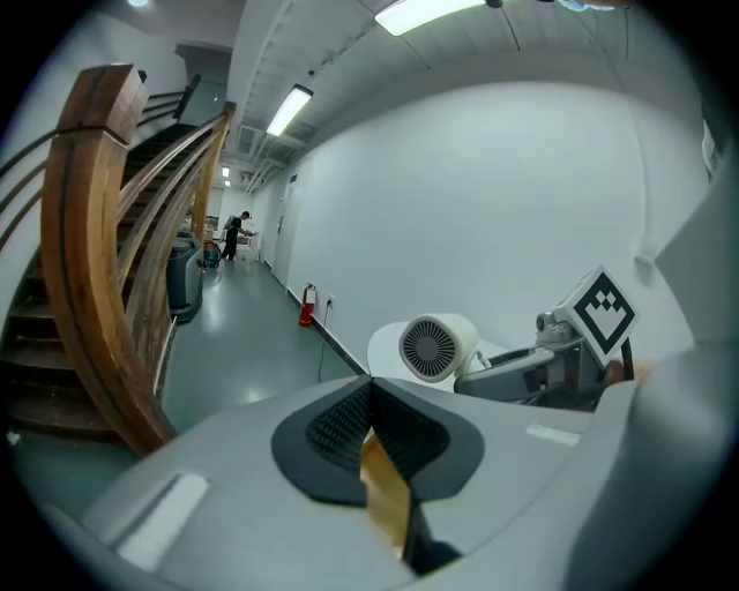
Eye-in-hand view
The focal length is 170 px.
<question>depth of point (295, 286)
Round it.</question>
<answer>242 cm</answer>
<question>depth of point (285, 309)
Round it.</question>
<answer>218 cm</answer>
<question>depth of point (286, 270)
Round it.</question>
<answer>272 cm</answer>
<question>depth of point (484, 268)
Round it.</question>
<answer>71 cm</answer>
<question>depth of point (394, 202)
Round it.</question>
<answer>110 cm</answer>
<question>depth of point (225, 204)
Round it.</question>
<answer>384 cm</answer>
